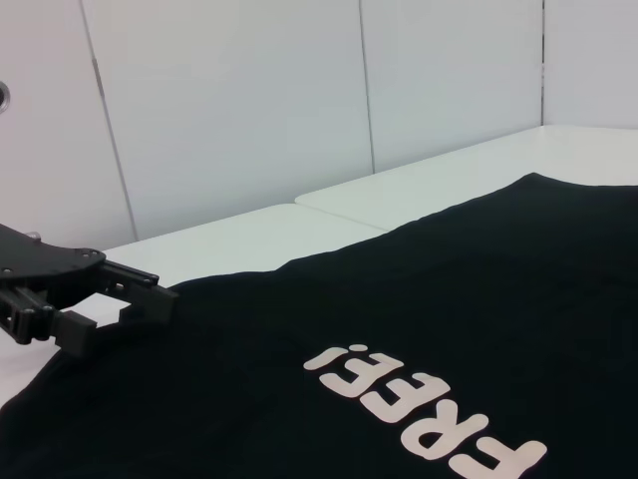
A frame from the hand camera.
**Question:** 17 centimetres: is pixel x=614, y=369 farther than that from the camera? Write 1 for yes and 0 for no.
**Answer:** 1

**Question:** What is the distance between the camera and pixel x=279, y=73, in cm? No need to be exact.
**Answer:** 89 centimetres

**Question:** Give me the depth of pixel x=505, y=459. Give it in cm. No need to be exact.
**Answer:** 32 centimetres

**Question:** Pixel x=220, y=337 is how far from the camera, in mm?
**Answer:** 481 millimetres

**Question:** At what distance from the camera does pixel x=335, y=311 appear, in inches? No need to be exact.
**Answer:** 20 inches

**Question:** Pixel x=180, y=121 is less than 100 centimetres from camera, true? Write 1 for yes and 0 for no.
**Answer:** 1

